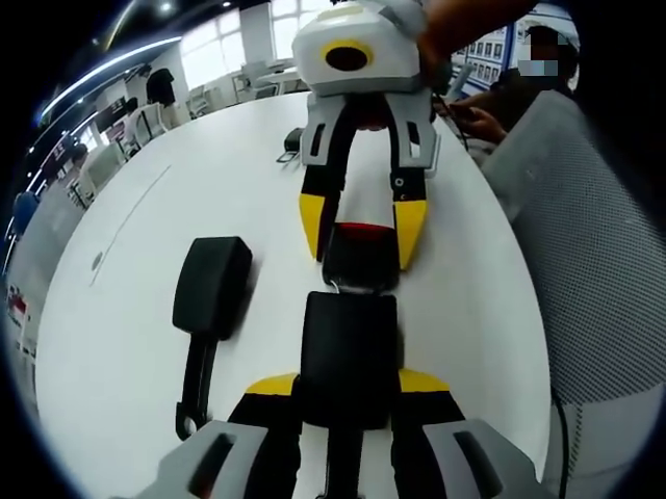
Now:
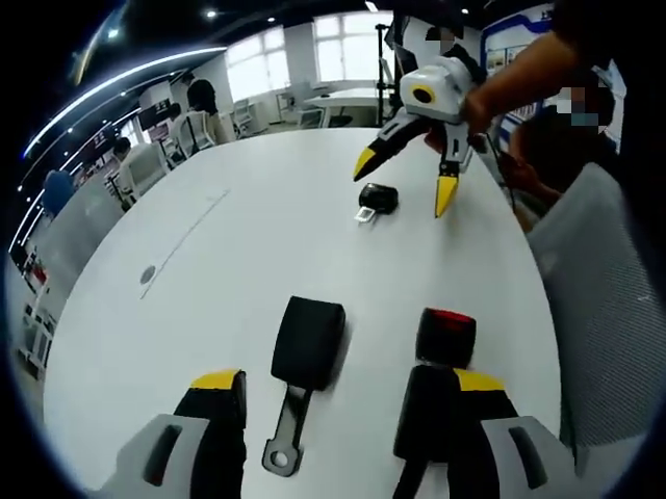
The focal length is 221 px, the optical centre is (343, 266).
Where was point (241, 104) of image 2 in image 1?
[197, 91]
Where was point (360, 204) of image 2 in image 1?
[286, 149]
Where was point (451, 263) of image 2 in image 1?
[382, 190]
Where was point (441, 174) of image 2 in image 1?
moved
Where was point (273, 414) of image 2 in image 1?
[180, 372]
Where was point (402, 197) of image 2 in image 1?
hidden
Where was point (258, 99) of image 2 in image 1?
[214, 84]
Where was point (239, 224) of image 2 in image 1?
[173, 191]
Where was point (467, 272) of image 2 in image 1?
hidden
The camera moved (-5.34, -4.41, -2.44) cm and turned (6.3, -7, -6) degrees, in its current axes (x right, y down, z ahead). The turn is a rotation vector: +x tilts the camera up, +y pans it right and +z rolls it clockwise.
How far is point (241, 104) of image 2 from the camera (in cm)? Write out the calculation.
Match in image 1: (197, 91)
Lens distortion: too large to triangulate
Estimated depth ≈ 291.8 cm
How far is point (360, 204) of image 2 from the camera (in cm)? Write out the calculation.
Match in image 1: (286, 149)
Lens distortion: too large to triangulate
Estimated depth ≈ 30.6 cm
